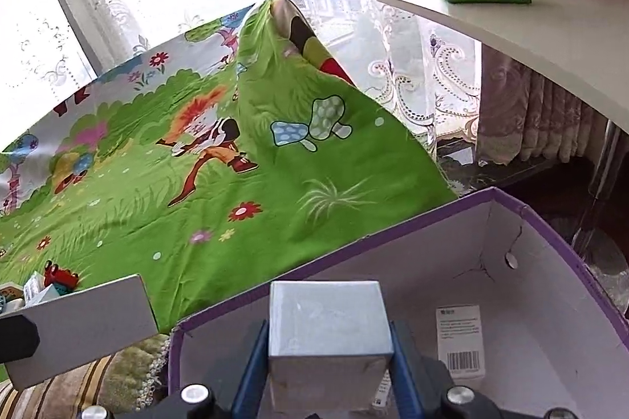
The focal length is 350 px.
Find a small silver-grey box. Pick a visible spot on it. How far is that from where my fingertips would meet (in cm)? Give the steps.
Where the fingertips would meet: at (332, 332), depth ≈ 12.9 cm
Small silver-grey box: at (328, 332), depth ≈ 11.0 cm
Ahead = object depth − fingertip depth = 11.0 − 12.9 = -1.9 cm
Right of the fingertips ≈ -0.2 cm
Down from the fingertips ≈ -0.6 cm
Distance = √(ahead² + right² + down²) = √((-1.9)² + (-0.2)² + (-0.6)²) = 2.0 cm
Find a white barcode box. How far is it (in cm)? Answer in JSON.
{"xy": [462, 341], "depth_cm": 27.3}
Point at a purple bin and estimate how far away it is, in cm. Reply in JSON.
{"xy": [548, 300], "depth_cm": 25.8}
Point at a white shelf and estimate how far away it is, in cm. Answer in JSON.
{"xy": [581, 53], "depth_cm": 24.6}
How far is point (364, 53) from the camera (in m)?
0.73
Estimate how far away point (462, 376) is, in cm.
25.4
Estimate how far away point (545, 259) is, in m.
0.25
